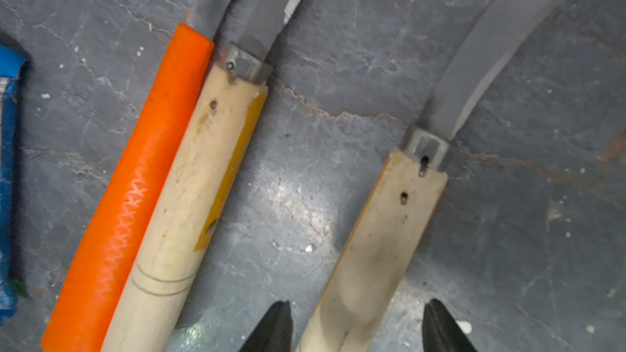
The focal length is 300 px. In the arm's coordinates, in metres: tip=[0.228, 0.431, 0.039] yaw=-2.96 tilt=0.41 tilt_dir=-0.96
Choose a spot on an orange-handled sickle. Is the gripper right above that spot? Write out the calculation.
Orange-handled sickle: pixel (129, 202)
Where the gripper would land: (362, 307)
Error right in the image ≈ -0.096 m
Error up in the image ≈ 0.027 m
Image right, in the arm's axes = (cos(yaw), sin(yaw)) = (cos(-2.96), sin(-2.96)) = (-0.984, -0.181)
Image up, in the arm's axes = (-sin(yaw), cos(yaw)) = (0.181, -0.984)
Move = error right × image right + error up × image up = -0.096 × (-0.984, -0.181) + 0.027 × (0.181, -0.984) = (0.099, -0.009) m
New position = tip + move = (0.228, 0.431) + (0.099, -0.009) = (0.327, 0.422) m
Length of the move = √(0.099² + (-0.009)²) = 0.099 m
Lined up (within 0.02 m)? 0.099 ≥ 0.02, so no
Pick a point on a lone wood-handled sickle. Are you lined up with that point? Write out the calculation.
Lone wood-handled sickle: pixel (385, 230)
Where the gripper would land: (362, 307)
Error right in the image ≈ 0.007 m
Error up in the image ≈ 0.025 m
Image right, in the arm's axes = (cos(yaw), sin(yaw)) = (cos(-2.96), sin(-2.96)) = (-0.984, -0.181)
Image up, in the arm's axes = (-sin(yaw), cos(yaw)) = (0.181, -0.984)
Move = error right × image right + error up × image up = 0.007 × (-0.984, -0.181) + 0.025 × (0.181, -0.984) = (-0.002, -0.026) m
New position = tip + move = (0.228, 0.431) + (-0.002, -0.026) = (0.226, 0.405) m
Length of the move = √((-0.002)² + (-0.026)²) = 0.026 m
Lined up (within 0.02 m)? 0.026 ≥ 0.02, so no
